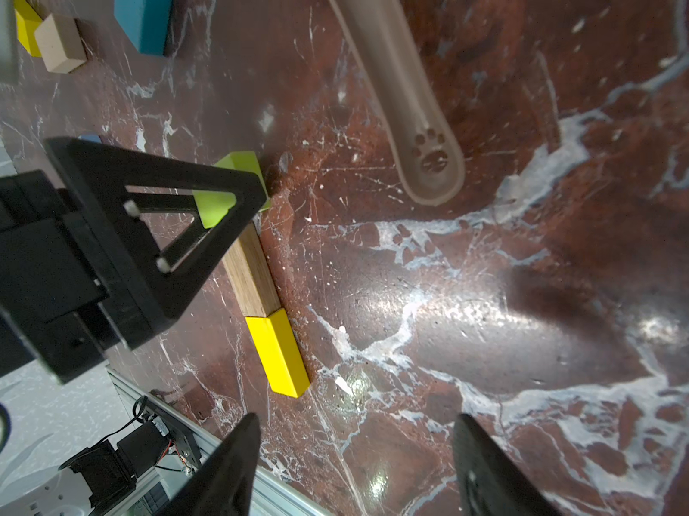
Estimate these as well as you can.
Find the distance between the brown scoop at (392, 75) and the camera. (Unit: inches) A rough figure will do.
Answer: 4
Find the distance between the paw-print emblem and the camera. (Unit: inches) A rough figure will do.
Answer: 4
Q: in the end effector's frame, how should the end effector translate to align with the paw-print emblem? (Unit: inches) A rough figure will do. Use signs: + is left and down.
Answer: -1, -3
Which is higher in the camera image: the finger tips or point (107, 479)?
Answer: the finger tips
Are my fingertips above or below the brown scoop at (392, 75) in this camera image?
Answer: below
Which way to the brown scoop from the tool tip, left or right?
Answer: right
